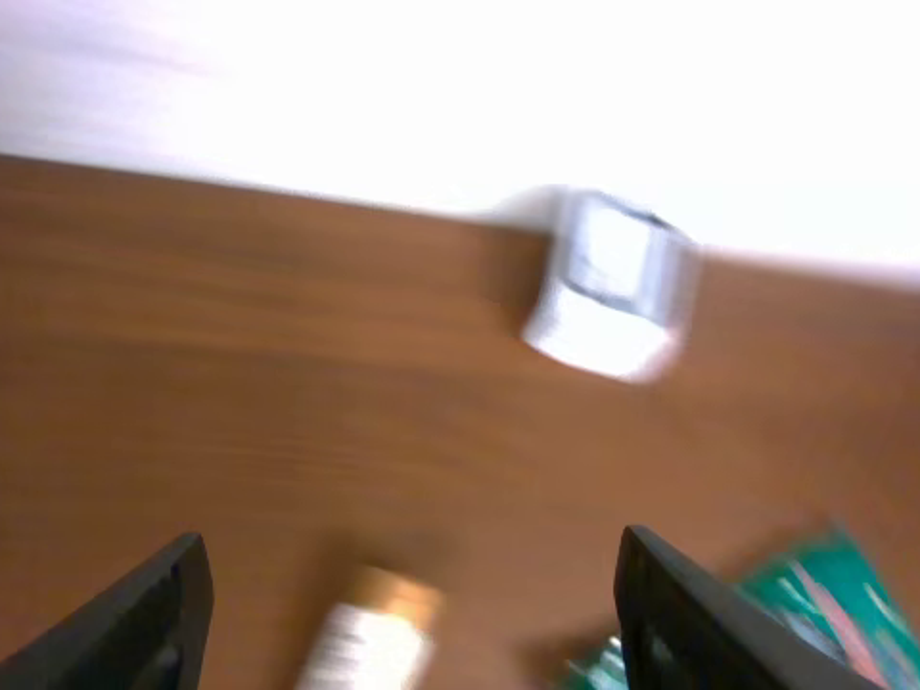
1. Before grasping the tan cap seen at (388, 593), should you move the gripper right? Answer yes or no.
no
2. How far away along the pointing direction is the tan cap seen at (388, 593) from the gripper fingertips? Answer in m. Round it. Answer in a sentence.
The approach-axis offset between the TCP and the tan cap seen at (388, 593) is 0.21 m.
